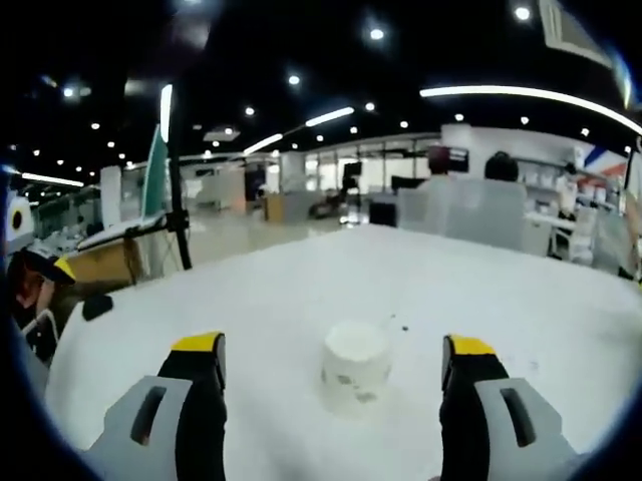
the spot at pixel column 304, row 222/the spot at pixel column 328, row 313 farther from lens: The spot at pixel column 304, row 222.
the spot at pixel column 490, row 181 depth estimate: 25.0 inches.
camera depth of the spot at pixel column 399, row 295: 14.3 inches.
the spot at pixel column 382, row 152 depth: 203.0 inches.
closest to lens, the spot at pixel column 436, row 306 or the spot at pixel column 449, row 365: The spot at pixel column 449, row 365.
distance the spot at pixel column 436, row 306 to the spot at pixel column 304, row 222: 196.2 inches.
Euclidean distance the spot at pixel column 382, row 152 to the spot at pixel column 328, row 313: 221.5 inches.
